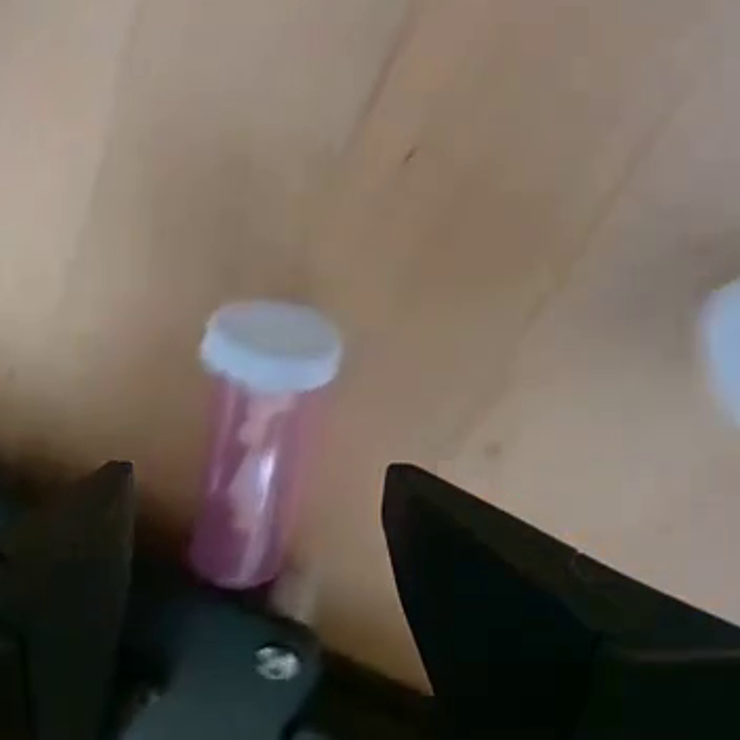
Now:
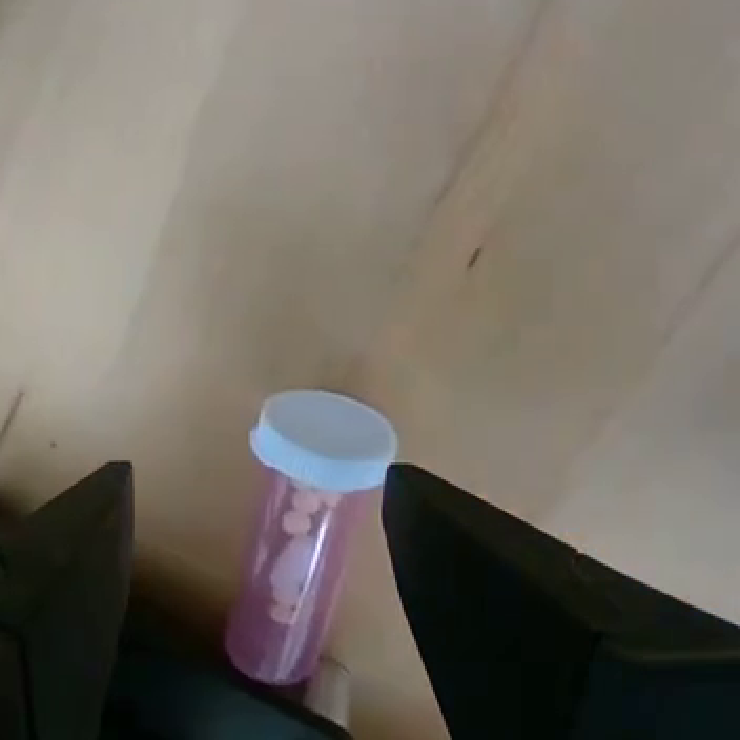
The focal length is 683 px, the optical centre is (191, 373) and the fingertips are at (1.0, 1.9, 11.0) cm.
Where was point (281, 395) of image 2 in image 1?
[227, 307]
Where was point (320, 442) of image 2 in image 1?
[268, 350]
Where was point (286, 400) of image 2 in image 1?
[232, 312]
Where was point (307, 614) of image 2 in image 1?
[268, 518]
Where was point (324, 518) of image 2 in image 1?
[279, 422]
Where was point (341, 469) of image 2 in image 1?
[290, 372]
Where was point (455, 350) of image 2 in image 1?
[390, 249]
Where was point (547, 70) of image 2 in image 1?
out of view
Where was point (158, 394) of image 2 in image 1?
[108, 314]
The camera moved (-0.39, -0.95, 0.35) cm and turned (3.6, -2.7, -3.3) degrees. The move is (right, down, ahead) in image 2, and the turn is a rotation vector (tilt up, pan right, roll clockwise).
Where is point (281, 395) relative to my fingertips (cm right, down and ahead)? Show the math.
Match in image 1: (227, 307)
Lens distortion: small
With the camera's turn undone = (227, 307) rotated by (-3.6, 2.7, 3.3) degrees = (262, 353)
Parallax in y = 353 - 395 = -42 px
Pixels from centre = 353 - 373 = -20 px
Depth = (focal length * move down - pixels from centre * move ahead) / parallax = (683 * (-0.95) - (-20) * 0.35) / (-42) = (-648.85 - (-7)) / (-42) = -641.85 / (-42) = 15.3 cm
Right of the camera = (x - centre x) * depth / focal length = (281 - 191) * 15.3 / 683 = 2.0 cm
Down from the camera = (y - centre y) * depth / focal length = (395 - 373) * 15.3 / 683 = 0.5 cm
From the fingertips = (right, down, depth) - fingertips = (2.0, 0.5, 15.3) - (1.0, 1.9, 11.0) = (1.0, -1.4, 4.3) cm
Is that point where the fingertips would close? no
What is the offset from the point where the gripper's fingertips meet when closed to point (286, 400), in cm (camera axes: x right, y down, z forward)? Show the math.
Match in image 1: (232, 312)
Lens distortion: small
With the camera's turn undone = (232, 312) rotated by (-3.6, 2.7, 3.3) degrees = (266, 358)
Parallax in y = 358 - 400 = -42 px
Pixels from centre = 358 - 373 = -15 px
Depth = (focal length * move down - pixels from centre * move ahead) / parallax = (683 * (-0.95) - (-15) * 0.35) / (-42) = (-648.85 - (-5.25)) / (-42) = -643.6 / (-42) = 15.3 cm
Right of the camera = (x - centre x) * depth / focal length = (286 - 191) * 15.3 / 683 = 2.1 cm
Down from the camera = (y - centre y) * depth / focal length = (400 - 373) * 15.3 / 683 = 0.6 cm
From the fingertips = (right, down, depth) - fingertips = (2.1, 0.6, 15.3) - (1.0, 1.9, 11.0) = (1.1, -1.3, 4.3) cm
Is that point where the fingertips would close? no
